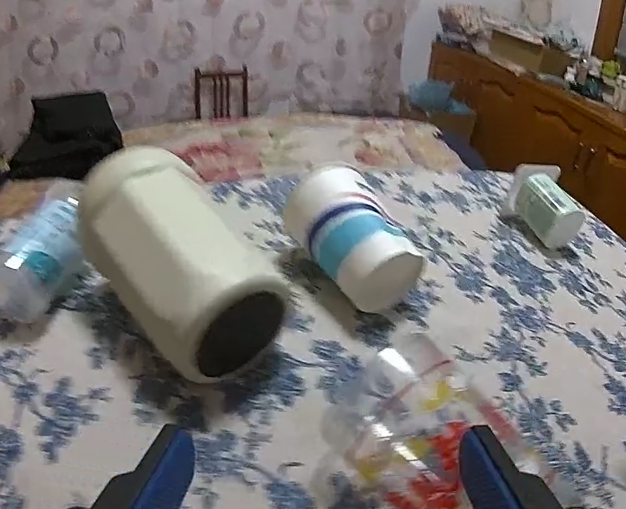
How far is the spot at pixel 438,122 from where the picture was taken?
70.3 inches.
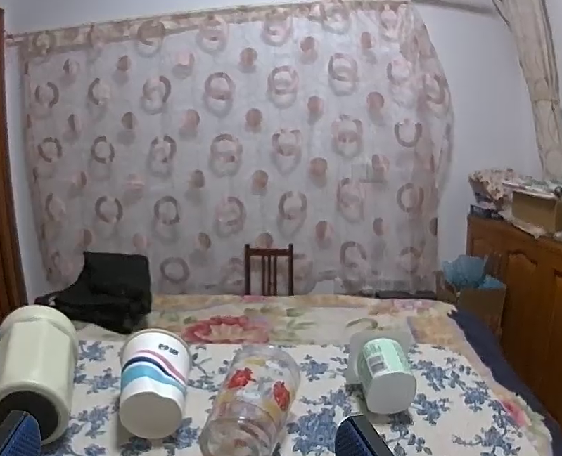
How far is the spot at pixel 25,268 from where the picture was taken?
83.3 inches.
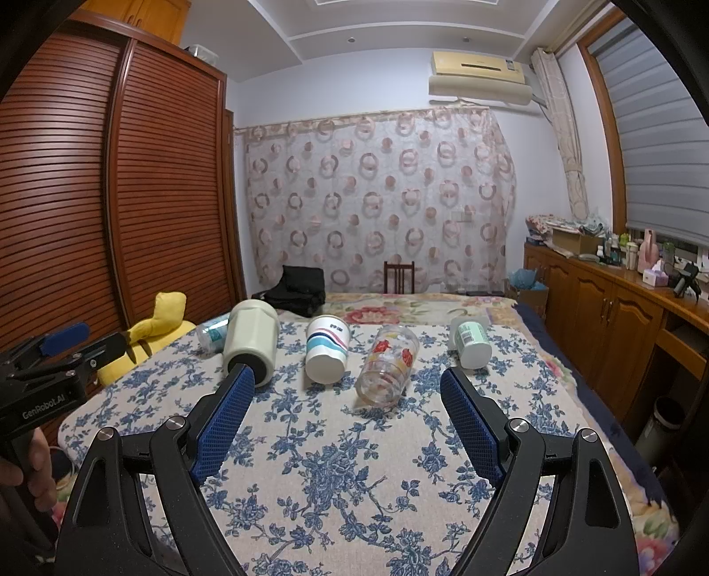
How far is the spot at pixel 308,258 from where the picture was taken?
88.9 inches.
